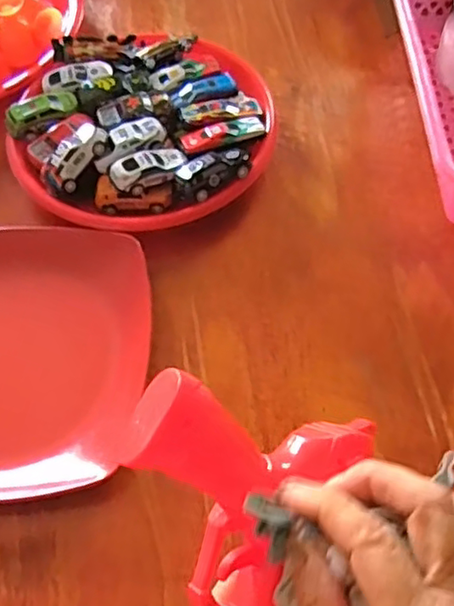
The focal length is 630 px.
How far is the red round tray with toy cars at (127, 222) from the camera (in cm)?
54.0
